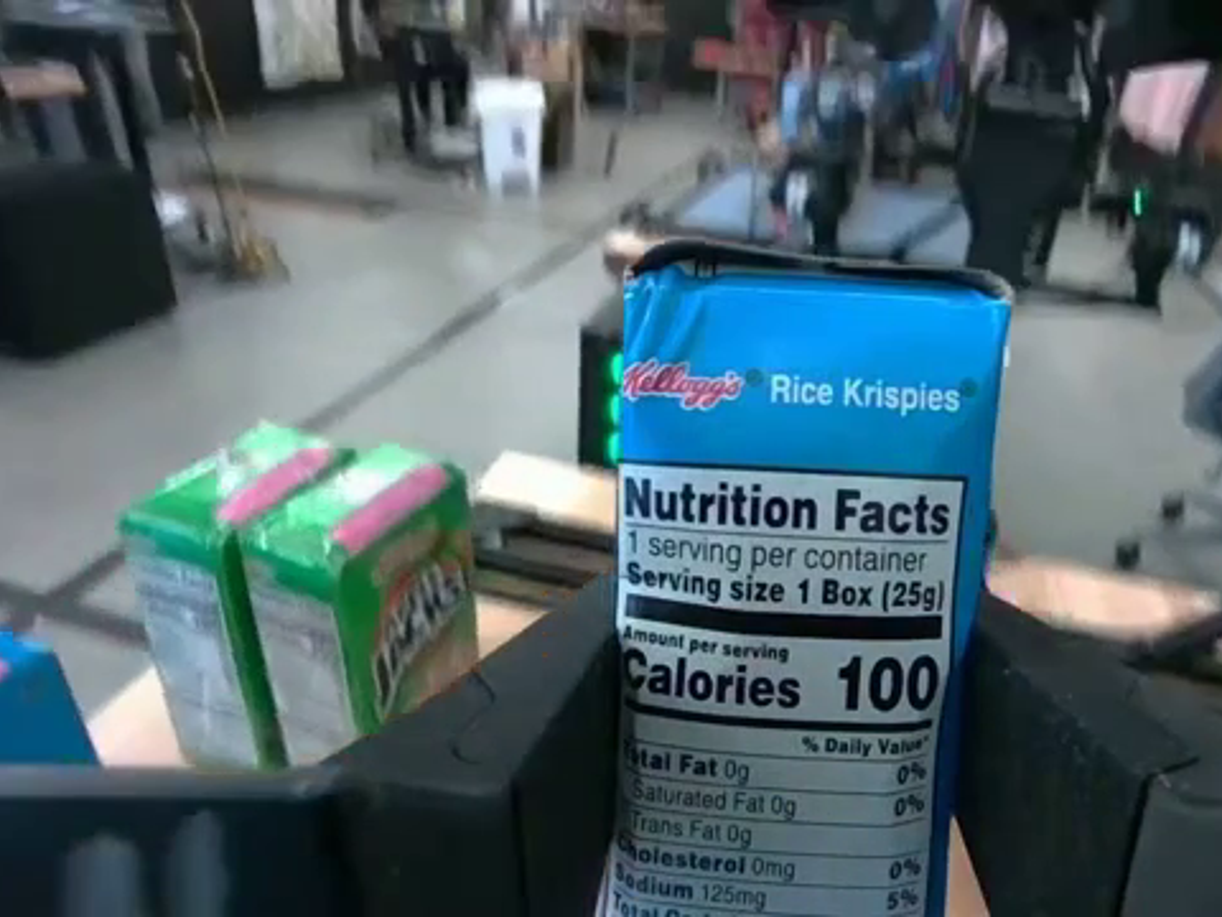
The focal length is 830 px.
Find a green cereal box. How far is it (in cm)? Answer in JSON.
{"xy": [362, 548], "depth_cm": 26.8}
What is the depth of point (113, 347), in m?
2.945
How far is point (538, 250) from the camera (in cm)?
446.6
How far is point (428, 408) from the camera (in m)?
2.794
